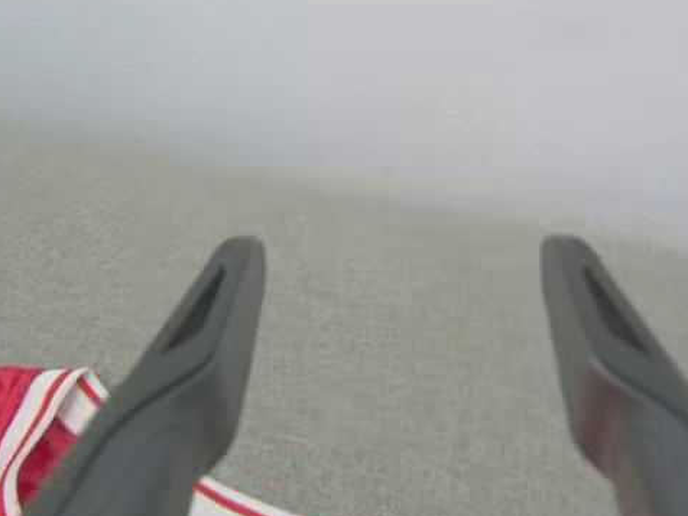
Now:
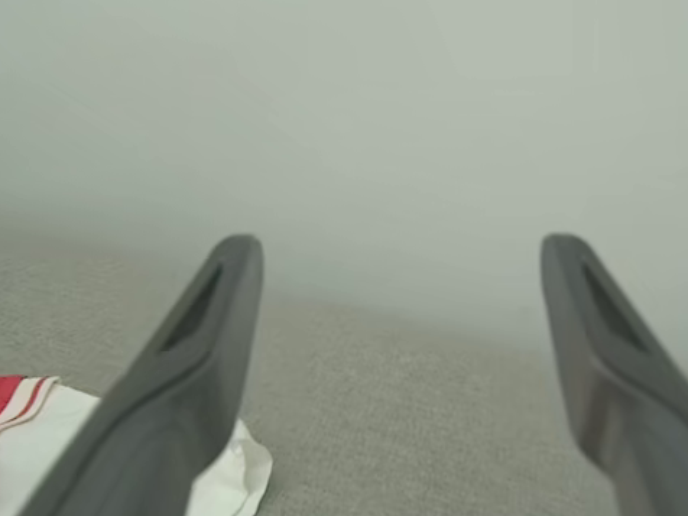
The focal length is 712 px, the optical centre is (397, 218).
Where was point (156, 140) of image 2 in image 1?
[16, 6]
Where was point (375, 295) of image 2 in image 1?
[252, 154]
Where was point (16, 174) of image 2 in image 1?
out of view
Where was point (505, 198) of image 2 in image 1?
[366, 49]
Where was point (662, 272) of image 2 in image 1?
[518, 116]
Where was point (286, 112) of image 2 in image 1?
out of view
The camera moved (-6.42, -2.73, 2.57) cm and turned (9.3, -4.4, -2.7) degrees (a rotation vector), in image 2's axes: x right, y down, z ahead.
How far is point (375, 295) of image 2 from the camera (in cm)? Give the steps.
Match in image 1: (252, 154)
Lens distortion: small
With the camera's turn undone = (252, 154) rotated by (-9.3, 4.4, 2.7) degrees = (309, 265)
Shift in x = 309 - 375 = -66 px
Pixels from centre = 309 - 397 = -88 px
Depth = (focal length · move right - pixels from centre · move ahead) / shift = (712 · (-6.42) - (-88) · 2.57) / (-66) = (-4571.04 - (-226.16)) / (-66) = -4344.88 / (-66) = 65.8 cm
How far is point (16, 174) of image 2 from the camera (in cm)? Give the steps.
Match in image 1: out of view, so can't triangulate
Depth ≈ 73.4 cm
